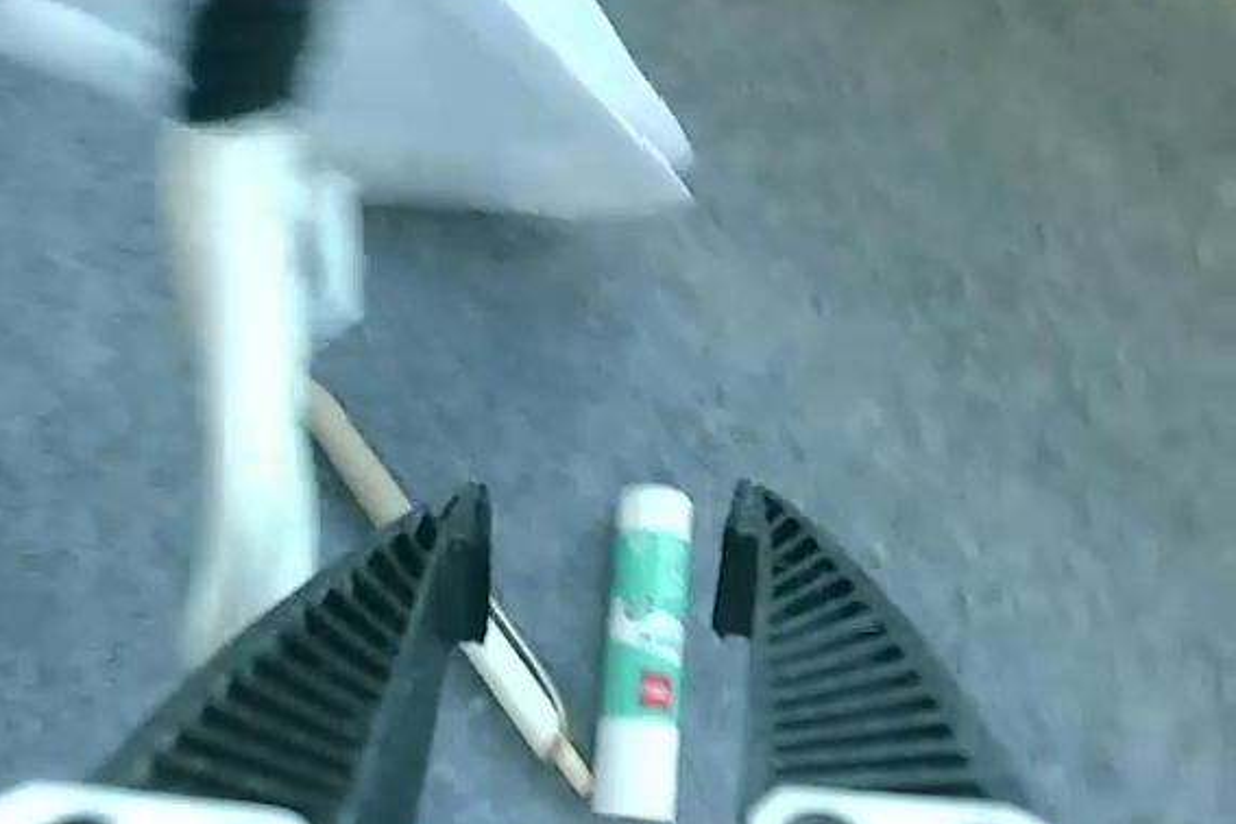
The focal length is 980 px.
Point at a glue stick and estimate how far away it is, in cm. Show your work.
Position in the image: (644, 650)
Edges: (602, 650), (683, 655)
Size in the image = √((683 − 602)² + (655 − 650)²) = 81 px
Actual size ≈ 2.0 cm
Distance from the camera = focal length × actual size ÷ size in the image = 980 × 2.0 ÷ 81 = 24.2 cm
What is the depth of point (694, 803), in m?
0.242
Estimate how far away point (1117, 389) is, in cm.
30.1
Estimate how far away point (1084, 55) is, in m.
0.374
